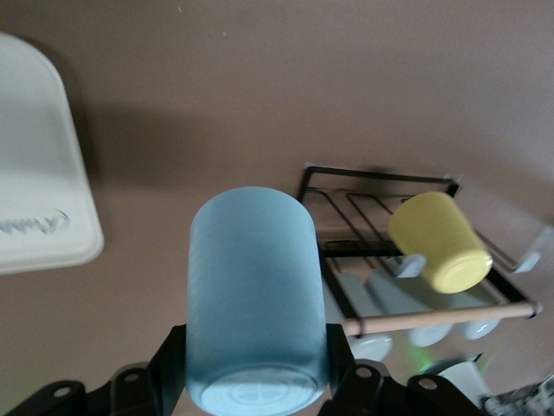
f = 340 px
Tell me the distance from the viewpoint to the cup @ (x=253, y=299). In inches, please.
4.8 in.
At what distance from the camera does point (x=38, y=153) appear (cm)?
29.4 cm.
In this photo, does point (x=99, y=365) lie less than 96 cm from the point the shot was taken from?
Yes.
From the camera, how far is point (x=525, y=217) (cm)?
57.4 cm.
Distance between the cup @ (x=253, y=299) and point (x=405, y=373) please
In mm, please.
861 mm.
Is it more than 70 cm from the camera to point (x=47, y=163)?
No.
